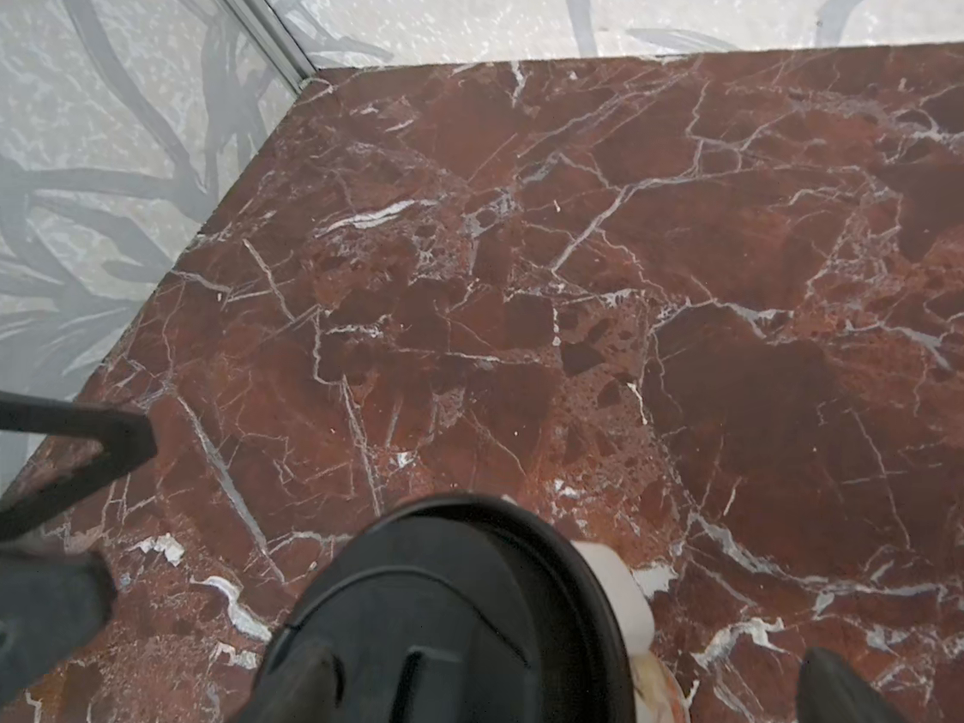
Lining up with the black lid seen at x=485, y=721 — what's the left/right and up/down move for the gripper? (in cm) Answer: Correction is 1.5 centimetres left and 2.1 centimetres down.
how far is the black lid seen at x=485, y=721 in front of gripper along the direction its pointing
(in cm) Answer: 0.5 centimetres along the approach axis.
